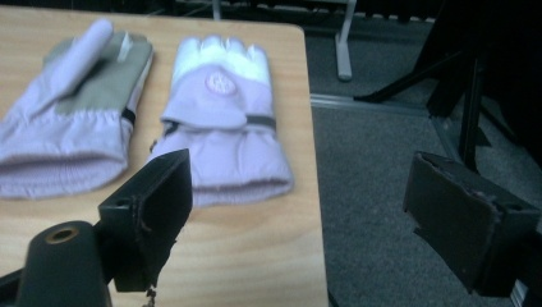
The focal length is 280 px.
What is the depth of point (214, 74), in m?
0.266
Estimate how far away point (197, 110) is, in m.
0.234
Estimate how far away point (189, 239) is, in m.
0.197
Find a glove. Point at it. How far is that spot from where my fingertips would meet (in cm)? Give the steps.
Where the fingertips would meet: at (292, 169), depth ≈ 11.2 cm
Glove: at (67, 124), depth ≈ 22.5 cm
Ahead = object depth − fingertip depth = 22.5 − 11.2 = 11.3 cm
Right of the fingertips ≈ -17.5 cm
Down from the fingertips ≈ -3.0 cm
Total distance = √(ahead² + right² + down²) = √(11.3² + (-17.5)² + (-3.0)²) = 21.0 cm
